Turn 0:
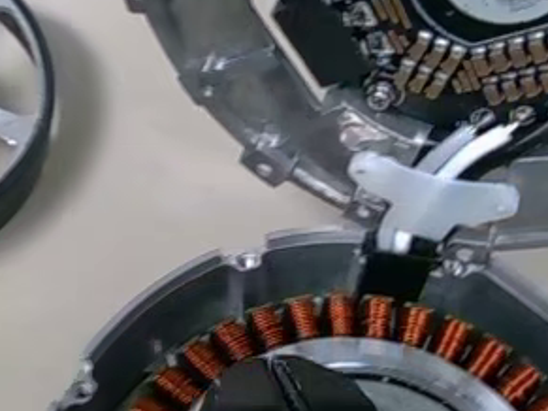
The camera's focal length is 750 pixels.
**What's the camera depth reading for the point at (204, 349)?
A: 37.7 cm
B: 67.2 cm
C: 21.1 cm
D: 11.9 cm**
D: 11.9 cm

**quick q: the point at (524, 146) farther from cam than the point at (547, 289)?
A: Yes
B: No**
B: No

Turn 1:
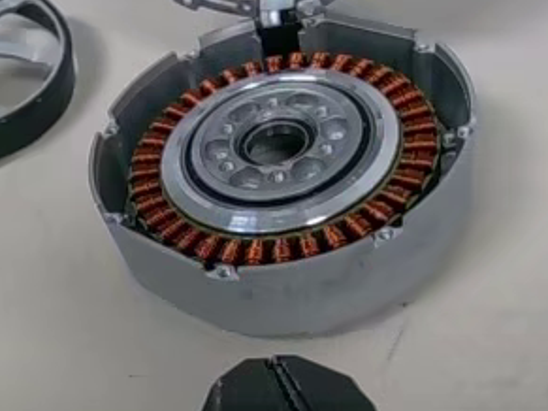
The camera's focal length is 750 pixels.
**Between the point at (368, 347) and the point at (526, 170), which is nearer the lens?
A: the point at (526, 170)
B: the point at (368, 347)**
B: the point at (368, 347)

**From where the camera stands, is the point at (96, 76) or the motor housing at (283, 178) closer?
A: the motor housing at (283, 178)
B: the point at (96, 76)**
A: the motor housing at (283, 178)

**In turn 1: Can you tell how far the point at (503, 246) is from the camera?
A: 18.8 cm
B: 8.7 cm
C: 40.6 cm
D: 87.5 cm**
A: 18.8 cm

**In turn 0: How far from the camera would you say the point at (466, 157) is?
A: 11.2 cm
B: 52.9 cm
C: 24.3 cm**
A: 11.2 cm

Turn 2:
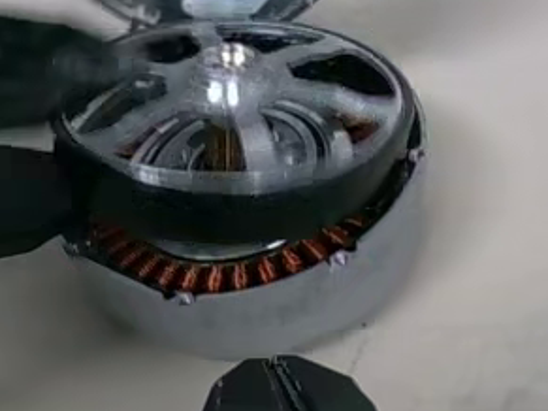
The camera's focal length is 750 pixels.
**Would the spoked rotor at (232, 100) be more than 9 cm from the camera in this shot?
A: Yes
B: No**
A: Yes

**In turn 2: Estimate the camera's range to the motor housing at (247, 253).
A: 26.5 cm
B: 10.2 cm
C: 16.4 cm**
C: 16.4 cm

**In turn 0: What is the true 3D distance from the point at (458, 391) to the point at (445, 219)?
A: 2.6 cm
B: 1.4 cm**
A: 2.6 cm

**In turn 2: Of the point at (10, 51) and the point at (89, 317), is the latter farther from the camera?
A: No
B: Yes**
B: Yes

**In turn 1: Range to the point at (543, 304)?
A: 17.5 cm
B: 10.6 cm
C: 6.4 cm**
A: 17.5 cm

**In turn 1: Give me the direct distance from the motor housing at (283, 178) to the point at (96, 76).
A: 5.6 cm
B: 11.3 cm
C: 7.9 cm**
B: 11.3 cm

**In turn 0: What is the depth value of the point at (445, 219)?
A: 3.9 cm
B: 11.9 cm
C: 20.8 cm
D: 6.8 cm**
B: 11.9 cm

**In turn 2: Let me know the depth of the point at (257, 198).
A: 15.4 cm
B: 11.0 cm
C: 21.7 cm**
A: 15.4 cm

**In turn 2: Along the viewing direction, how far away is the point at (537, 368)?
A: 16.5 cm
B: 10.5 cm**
A: 16.5 cm

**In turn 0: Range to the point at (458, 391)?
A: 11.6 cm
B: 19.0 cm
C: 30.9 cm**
A: 11.6 cm

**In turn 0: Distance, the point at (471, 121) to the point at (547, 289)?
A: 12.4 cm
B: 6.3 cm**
B: 6.3 cm

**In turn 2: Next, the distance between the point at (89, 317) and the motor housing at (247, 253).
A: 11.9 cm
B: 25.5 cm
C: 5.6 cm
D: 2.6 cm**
C: 5.6 cm

